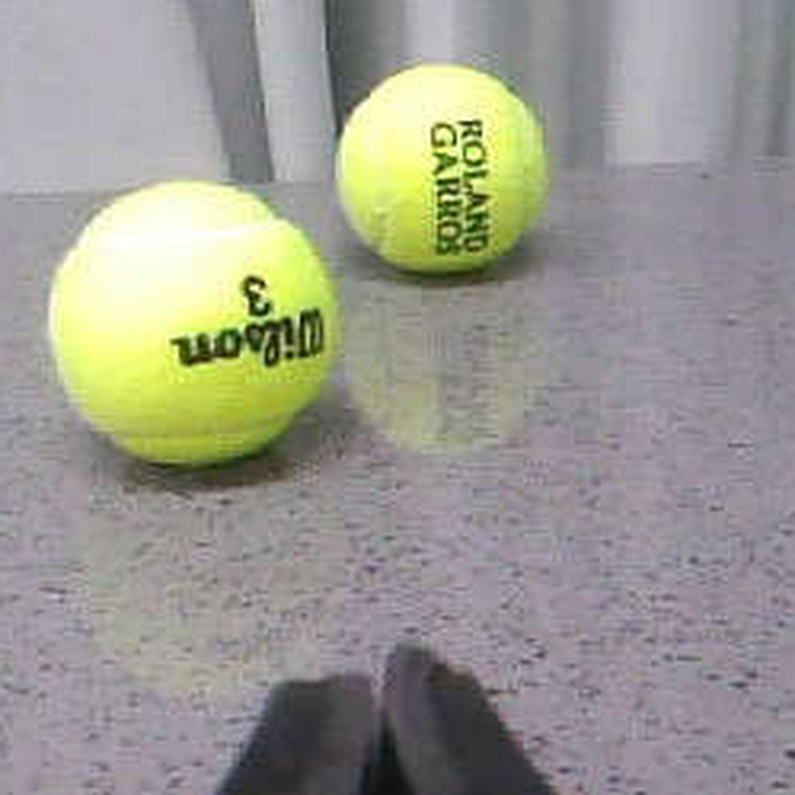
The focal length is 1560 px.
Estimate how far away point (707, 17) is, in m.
0.63
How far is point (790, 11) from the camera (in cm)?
64.7
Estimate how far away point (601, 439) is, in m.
0.39
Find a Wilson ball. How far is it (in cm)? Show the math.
Position in the image: (196, 324)
Edge pixels: (49, 324), (336, 324)
Span in the image = 336 - 49 = 287 px
Physical span ≈ 6.7 cm
Depth = focal length * physical span / span in the image = 1560 * 6.7 / 287 = 36.4 cm
